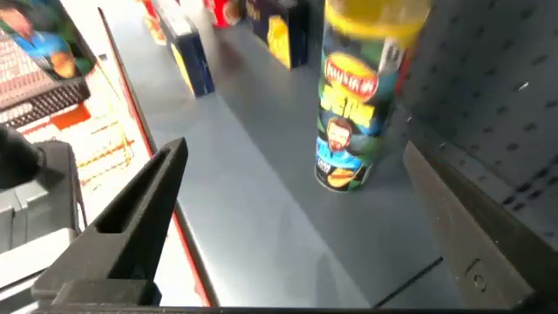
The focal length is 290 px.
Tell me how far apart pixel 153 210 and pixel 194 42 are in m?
0.37

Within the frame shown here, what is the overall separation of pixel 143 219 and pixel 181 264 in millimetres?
255

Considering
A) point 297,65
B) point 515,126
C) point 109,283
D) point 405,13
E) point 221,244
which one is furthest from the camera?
point 297,65

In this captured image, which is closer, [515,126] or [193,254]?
[515,126]

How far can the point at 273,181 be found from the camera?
35.3 cm

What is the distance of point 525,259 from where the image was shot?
6.8 centimetres

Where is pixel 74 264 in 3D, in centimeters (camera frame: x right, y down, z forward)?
(-4.9, 2.5, 6.7)

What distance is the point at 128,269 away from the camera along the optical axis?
73 mm

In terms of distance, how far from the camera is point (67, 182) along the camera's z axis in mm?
462

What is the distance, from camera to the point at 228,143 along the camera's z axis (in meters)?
0.40

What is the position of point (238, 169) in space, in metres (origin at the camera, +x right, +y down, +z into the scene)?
(-0.054, 0.014, 0.368)

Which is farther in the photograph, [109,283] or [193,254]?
[193,254]

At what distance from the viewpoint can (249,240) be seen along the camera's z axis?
0.31 metres

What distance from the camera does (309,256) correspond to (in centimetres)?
29.6

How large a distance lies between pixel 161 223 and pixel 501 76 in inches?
10.60

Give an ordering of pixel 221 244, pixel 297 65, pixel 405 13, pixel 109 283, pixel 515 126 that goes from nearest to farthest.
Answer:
pixel 109 283, pixel 405 13, pixel 515 126, pixel 221 244, pixel 297 65

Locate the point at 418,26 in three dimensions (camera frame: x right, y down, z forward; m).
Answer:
(0.089, -0.086, 0.182)

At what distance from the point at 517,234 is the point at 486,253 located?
1.0 centimetres

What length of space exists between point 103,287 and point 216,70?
479 mm

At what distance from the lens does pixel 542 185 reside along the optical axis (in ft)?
0.78

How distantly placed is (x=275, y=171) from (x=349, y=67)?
7.14 inches

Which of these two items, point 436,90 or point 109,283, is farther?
point 436,90

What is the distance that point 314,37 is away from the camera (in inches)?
17.62
